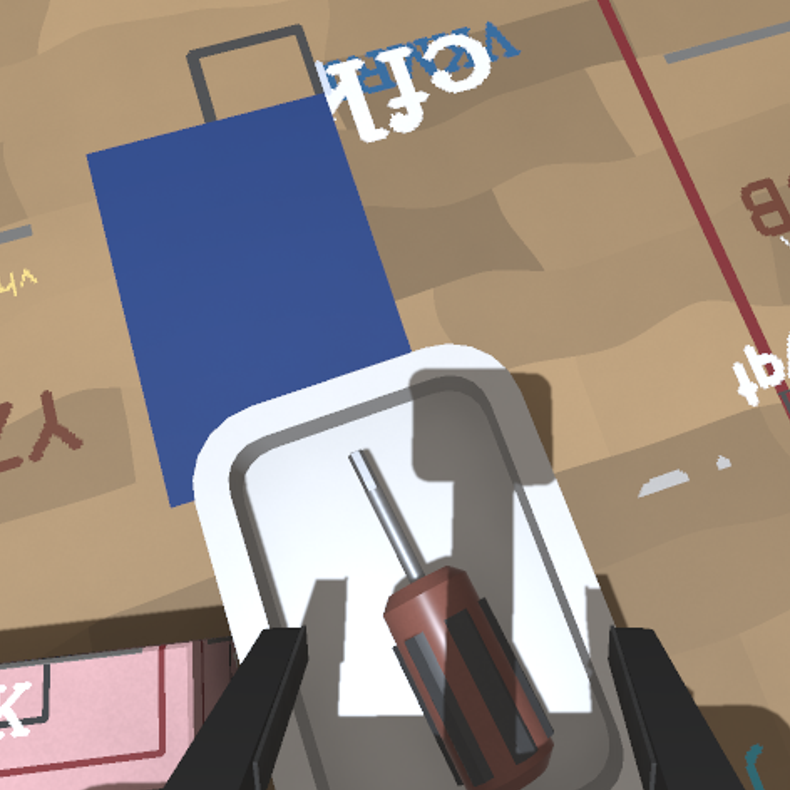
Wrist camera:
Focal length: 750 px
In the wrist camera image, what side-to-side and up-down translation aligns the tool tip with the screwdriver?
right by 0.0 centimeters; down by 1.8 centimeters

What move do the gripper fingers need, in their own frame, to reach the box at <96, 745>?
left by 6.7 centimeters; down by 2.1 centimeters; back by 0.3 centimeters

Relative to the gripper, is the spot at <633, 762> on the left?
no

sideways move needed to align with the tray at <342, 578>?
left by 2.8 centimeters

Check whether the end effector's approach axis comes within 4.9 centimeters of the spot at <144, 556>.
no

Would a 8 centimeters advance of the TCP along its approach vector fall short of the tray?
no

